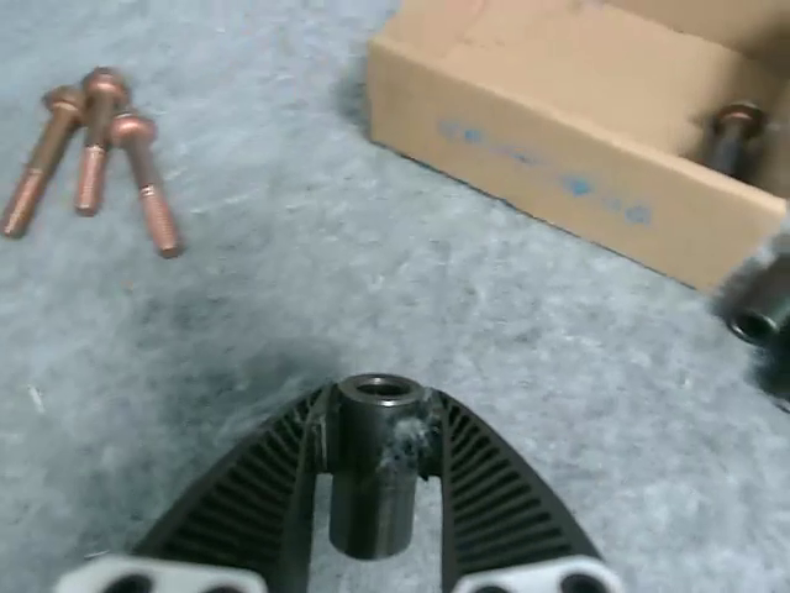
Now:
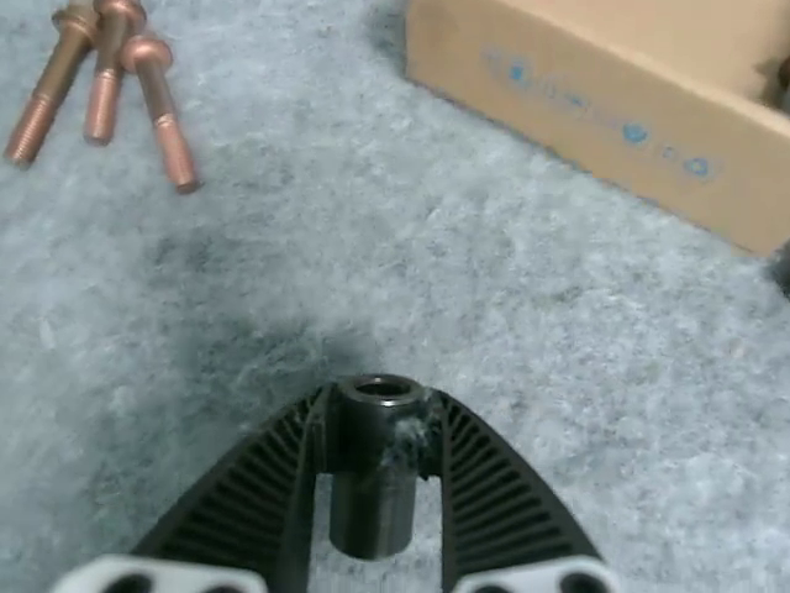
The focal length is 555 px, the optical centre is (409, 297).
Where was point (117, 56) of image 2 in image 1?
[104, 132]
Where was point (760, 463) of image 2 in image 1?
[713, 488]
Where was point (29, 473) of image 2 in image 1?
[24, 531]
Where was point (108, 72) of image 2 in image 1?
[95, 147]
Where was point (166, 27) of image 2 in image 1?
[148, 104]
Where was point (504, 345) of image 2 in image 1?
[472, 386]
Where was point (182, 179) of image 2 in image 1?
[166, 244]
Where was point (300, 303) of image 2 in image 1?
[282, 355]
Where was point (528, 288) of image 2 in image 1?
[493, 332]
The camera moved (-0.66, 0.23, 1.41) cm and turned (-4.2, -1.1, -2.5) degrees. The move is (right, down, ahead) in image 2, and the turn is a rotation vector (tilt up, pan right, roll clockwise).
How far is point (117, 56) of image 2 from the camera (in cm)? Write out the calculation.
Match in image 1: (104, 132)
Lens distortion: small
With the camera's turn undone = (104, 132) rotated by (4.2, 1.1, 2.5) degrees = (119, 75)
Parallax in y = 75 − 56 = 19 px
Pixels from centre = 75 − 297 = -222 px
Depth = (focal length × move down − pixels from centre × move ahead) ÷ parallax = (555 × 0.23 − (-222) × 1.41) ÷ 19 = (127.65 − (-313.02)) ÷ 19 = 440.67 ÷ 19 = 23.2 cm
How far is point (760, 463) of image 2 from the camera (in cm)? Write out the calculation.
Match in image 1: (713, 488)
Lens distortion: small
With the camera's turn undone = (713, 488) rotated by (4.2, 1.1, 2.5) degrees = (712, 458)
Parallax in x = 712 − 760 = -48 px
Pixels from centre = 712 − 409 = 303 px
Depth = (focal length × move right − pixels from centre × move ahead) ÷ parallax = (555 × (-0.66) − 303 × 1.41) ÷ (-48) = (-366.3 − 427.23) ÷ (-48) = -793.53 ÷ (-48) = 16.5 cm
